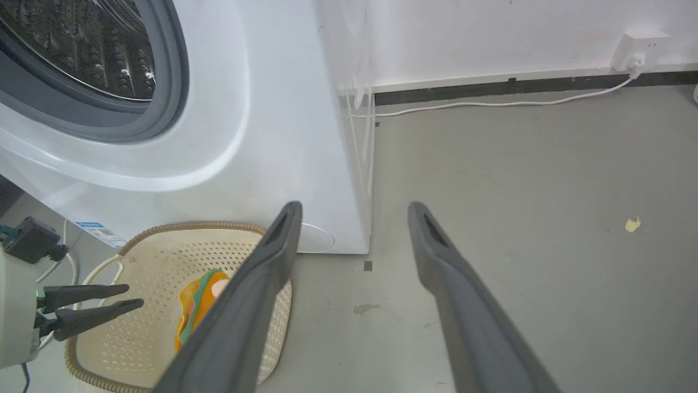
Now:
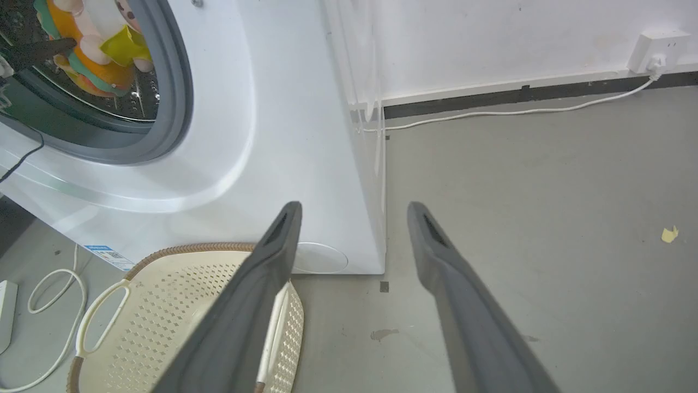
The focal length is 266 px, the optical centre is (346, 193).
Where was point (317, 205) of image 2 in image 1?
[307, 190]
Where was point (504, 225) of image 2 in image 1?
[482, 211]
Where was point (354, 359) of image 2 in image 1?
[338, 331]
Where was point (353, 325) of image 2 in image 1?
[338, 301]
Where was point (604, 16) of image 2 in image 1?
[591, 13]
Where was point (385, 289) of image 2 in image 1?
[368, 268]
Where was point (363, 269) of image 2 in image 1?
[349, 249]
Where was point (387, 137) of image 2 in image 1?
[376, 124]
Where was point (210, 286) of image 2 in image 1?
[201, 263]
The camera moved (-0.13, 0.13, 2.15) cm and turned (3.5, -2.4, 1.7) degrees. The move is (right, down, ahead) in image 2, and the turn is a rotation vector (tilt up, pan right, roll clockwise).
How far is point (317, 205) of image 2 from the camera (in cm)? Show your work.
Match in image 1: (307, 190)
Lens distortion: small
Without the rotation = (307, 190) rotated by (-3.5, 2.4, -1.7) degrees = (318, 207)
Shift in y = 207 - 205 = 2 px, too small to triangulate
Depth by eye ≈ 34.1 cm
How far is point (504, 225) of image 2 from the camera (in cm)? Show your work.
Match in image 1: (482, 211)
Lens distortion: small
Without the rotation = (482, 211) rotated by (-3.5, 2.4, -1.7) degrees = (498, 224)
Shift in x = 498 - 504 = -6 px, too small to triangulate
Depth by eye ≈ 52.2 cm
